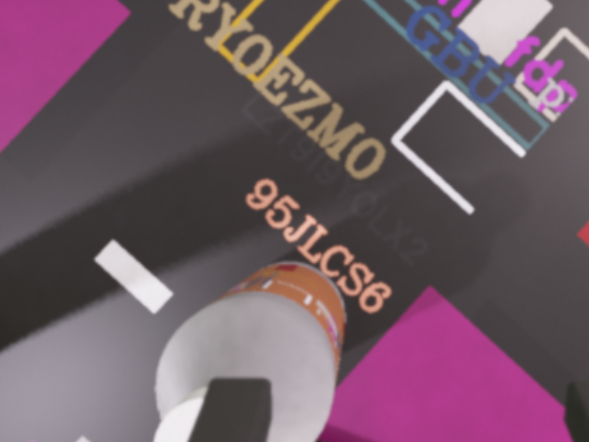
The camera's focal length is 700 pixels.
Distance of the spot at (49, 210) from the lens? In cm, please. about 45 cm
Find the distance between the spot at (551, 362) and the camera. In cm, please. about 42 cm
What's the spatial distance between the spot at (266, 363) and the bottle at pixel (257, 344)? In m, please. about 0.01 m
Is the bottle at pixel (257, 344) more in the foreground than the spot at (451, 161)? yes
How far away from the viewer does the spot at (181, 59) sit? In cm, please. about 43 cm
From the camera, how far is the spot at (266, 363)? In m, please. about 0.25 m
